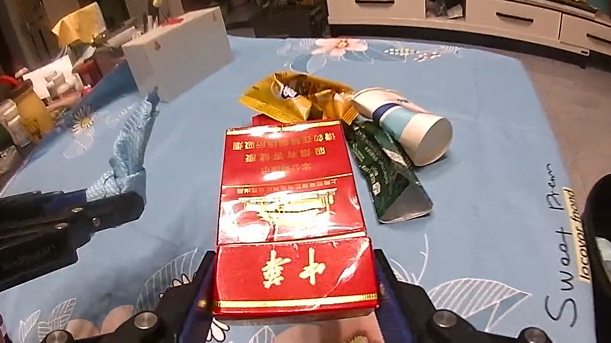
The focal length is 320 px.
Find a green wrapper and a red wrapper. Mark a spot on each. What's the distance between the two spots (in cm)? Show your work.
Green wrapper: pixel (399, 196), depth ~ 24.1 cm
Red wrapper: pixel (294, 248), depth ~ 11.1 cm
Difference in the image plane ~ 8.0 cm
Depth difference = 24.1 - 11.1 = 13.0 cm
Total distance = sqrt(difference in the image plane**2 + depth difference**2) = sqrt(8.0**2 + 13.0**2) = 15.3 cm
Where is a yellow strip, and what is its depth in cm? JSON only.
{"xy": [352, 297], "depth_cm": 9.9}
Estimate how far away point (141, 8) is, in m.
2.63
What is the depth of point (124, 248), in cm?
28.1
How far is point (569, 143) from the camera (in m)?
0.86
